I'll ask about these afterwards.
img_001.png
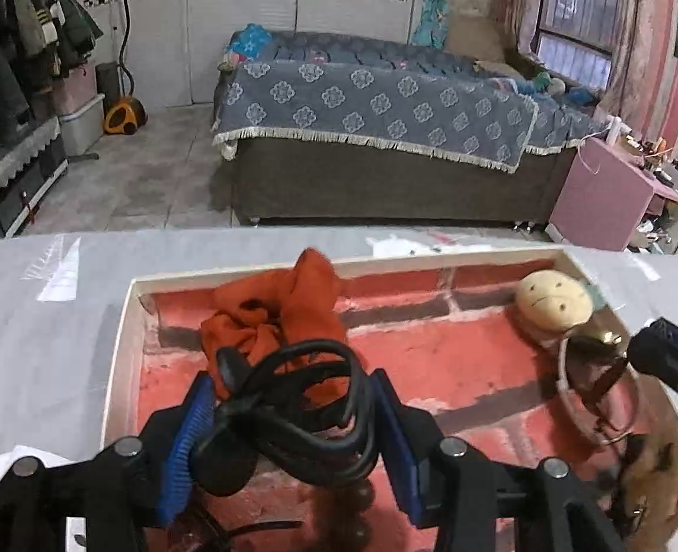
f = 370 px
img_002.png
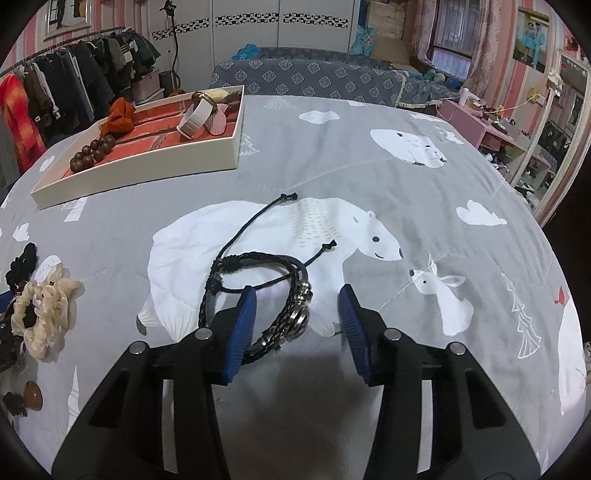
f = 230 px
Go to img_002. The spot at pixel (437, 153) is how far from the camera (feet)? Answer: Approx. 0.8 ft.
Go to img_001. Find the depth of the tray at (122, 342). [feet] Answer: Approx. 0.5 ft.
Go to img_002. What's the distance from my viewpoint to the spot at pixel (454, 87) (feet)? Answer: Approx. 5.5 ft.
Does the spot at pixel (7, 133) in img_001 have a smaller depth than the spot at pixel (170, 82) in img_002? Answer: Yes.
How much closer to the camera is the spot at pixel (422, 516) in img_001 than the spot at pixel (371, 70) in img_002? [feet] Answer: 3.6 ft.
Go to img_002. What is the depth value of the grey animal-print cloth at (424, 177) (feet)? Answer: Approx. 0.7 ft.
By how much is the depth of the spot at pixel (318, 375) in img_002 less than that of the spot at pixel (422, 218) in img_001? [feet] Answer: 5.1 ft.
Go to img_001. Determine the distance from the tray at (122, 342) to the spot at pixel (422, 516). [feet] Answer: Approx. 0.5 ft.
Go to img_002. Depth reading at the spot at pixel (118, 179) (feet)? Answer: Approx. 0.6 ft.
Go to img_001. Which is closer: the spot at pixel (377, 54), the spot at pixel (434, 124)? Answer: The spot at pixel (434, 124).
